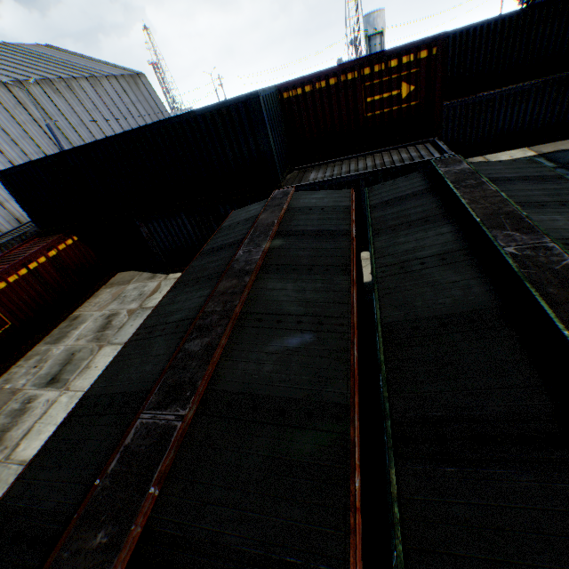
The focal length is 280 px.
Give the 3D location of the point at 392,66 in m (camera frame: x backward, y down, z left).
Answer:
(-9.59, -7.35, -3.64)

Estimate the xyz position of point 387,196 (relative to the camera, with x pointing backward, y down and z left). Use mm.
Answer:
(-5871, -1807, -2119)

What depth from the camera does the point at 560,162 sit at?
13.0m

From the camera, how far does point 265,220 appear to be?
572 centimetres

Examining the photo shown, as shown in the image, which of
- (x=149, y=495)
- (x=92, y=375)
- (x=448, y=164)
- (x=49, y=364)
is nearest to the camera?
(x=149, y=495)

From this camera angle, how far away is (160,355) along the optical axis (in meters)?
3.54

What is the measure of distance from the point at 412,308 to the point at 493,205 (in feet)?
7.09

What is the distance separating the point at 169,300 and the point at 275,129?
7.84 m

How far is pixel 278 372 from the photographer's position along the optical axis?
2.91m

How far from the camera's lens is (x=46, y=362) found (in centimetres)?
1047

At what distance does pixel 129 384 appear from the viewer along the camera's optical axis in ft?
10.8

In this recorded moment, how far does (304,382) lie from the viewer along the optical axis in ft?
9.11

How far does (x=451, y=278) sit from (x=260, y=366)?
243 centimetres

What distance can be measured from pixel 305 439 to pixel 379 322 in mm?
1536

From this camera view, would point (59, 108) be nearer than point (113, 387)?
No

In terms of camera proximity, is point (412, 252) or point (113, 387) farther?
point (412, 252)

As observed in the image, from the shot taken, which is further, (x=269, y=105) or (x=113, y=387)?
(x=269, y=105)

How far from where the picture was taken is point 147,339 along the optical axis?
4000mm

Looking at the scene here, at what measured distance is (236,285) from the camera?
398 cm

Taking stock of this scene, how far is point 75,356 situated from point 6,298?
3.67 metres

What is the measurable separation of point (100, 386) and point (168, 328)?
103 centimetres

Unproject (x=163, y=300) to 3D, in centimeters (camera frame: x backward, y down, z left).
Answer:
(-487, 27, 208)

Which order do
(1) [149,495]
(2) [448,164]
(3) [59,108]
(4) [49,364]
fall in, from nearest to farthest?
(1) [149,495] < (2) [448,164] < (4) [49,364] < (3) [59,108]
